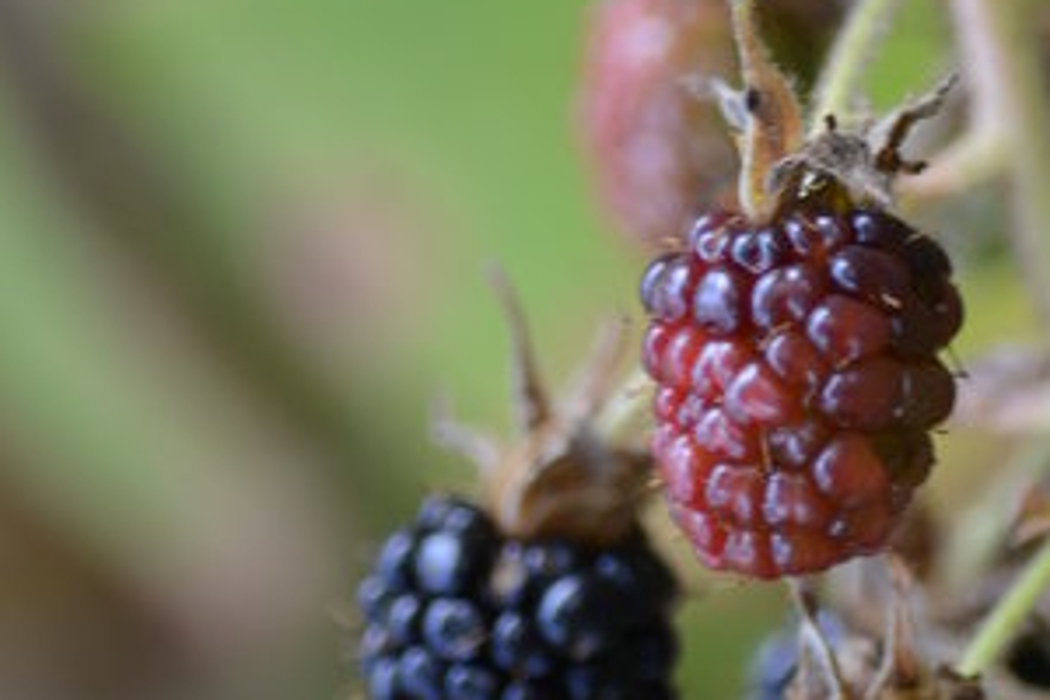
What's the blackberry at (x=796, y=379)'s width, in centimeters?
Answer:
1.3 cm
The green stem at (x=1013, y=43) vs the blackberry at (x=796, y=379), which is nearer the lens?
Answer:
the blackberry
